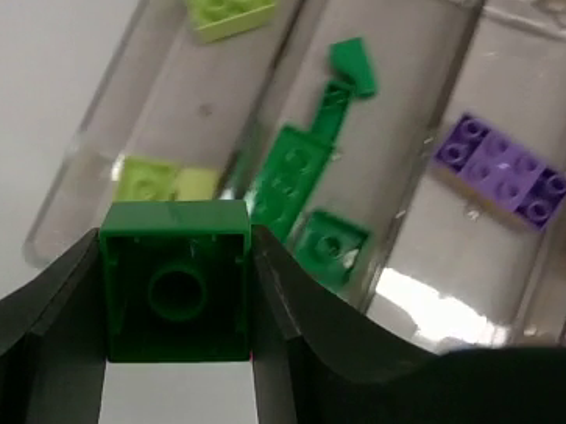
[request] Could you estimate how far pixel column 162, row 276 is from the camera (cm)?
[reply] 12.9 cm
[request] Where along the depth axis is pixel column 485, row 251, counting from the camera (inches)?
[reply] 13.3 in
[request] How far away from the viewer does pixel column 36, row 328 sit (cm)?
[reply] 8.4 cm
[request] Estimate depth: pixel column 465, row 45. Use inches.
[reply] 11.6 in
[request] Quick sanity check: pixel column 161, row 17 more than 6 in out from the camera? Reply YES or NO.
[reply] YES
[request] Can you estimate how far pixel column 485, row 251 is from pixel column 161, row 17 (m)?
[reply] 0.226 m
